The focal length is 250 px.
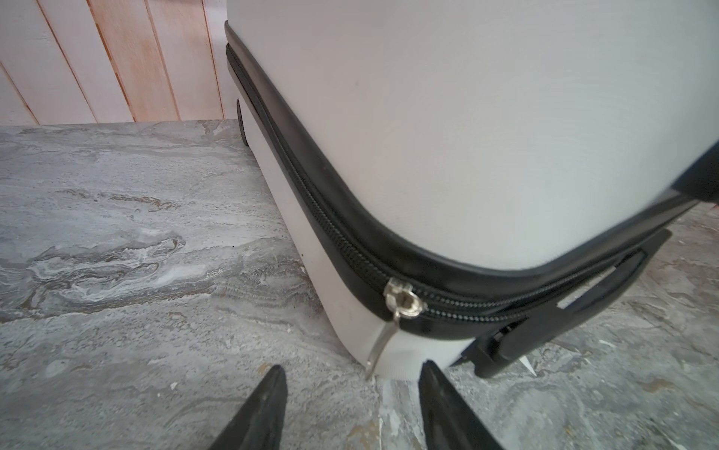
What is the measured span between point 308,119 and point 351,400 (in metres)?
0.153

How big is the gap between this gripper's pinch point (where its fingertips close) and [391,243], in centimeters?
5.1

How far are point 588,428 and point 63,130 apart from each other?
64.1 centimetres

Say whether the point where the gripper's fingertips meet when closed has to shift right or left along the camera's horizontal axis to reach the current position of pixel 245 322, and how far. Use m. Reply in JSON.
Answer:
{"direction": "left", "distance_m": 0.077}

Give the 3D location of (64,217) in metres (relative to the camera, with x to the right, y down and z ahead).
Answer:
(-0.273, -0.014, 0.239)

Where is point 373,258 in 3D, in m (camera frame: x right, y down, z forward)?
(0.007, 0.008, 0.087)

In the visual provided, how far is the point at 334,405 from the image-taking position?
153mm

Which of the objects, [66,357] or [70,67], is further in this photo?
[70,67]

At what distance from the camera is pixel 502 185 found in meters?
0.060

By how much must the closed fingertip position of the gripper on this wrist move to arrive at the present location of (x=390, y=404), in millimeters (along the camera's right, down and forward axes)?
(24, 49, 63)

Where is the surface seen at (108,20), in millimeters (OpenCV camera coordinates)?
(-340, -277, 352)

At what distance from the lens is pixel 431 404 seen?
3.11 inches

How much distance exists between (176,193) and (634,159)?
345 millimetres

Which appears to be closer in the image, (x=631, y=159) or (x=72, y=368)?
(x=631, y=159)

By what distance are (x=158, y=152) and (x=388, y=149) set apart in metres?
0.386

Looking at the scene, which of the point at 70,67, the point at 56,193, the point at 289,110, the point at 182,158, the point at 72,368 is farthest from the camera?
the point at 70,67

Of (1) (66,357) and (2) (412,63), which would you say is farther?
(1) (66,357)

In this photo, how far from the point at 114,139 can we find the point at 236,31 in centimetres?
26.4

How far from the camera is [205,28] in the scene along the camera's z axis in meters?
0.397

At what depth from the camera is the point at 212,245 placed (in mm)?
234

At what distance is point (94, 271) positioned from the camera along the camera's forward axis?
20.1 cm

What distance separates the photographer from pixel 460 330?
0.091m

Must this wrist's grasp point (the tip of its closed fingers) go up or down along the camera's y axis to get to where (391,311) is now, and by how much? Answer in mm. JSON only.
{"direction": "up", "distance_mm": 25}

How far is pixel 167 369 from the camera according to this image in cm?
15.8

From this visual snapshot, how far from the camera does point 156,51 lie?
388mm

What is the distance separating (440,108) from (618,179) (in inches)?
1.90

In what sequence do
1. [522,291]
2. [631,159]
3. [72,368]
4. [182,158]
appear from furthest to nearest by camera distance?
[182,158], [72,368], [522,291], [631,159]
